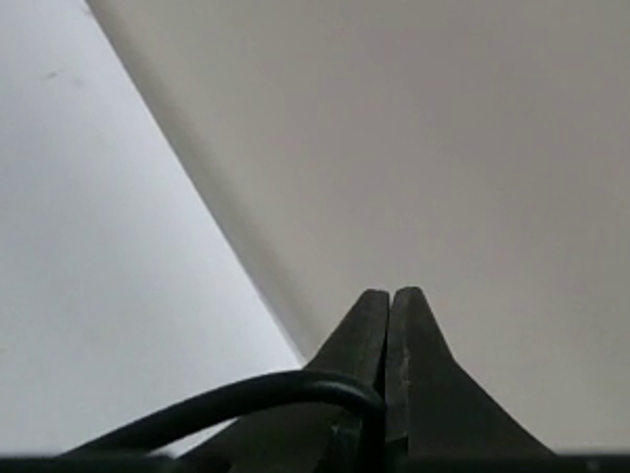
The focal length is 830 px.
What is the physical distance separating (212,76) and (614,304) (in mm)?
345

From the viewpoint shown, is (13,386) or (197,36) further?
(197,36)

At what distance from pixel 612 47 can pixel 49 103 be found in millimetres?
404

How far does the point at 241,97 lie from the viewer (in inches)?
25.14

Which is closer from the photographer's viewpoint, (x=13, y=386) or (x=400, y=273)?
(x=13, y=386)

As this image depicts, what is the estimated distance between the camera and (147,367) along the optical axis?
593mm

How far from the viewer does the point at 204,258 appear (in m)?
0.66

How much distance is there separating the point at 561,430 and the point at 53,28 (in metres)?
0.49

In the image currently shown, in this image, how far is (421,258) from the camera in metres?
0.59

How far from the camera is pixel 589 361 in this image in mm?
537

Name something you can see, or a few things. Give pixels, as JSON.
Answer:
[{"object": "cable", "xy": [241, 402]}]

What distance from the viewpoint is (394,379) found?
0.327 ft

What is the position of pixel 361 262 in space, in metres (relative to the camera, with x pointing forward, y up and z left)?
(0.627, -0.019, -0.036)

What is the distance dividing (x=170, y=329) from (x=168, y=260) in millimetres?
54

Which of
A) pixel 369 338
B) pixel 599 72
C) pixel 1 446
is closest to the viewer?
pixel 369 338

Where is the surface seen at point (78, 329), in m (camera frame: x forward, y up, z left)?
(0.573, -0.061, 0.154)

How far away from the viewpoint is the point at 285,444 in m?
0.08

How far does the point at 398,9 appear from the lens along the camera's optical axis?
528 mm
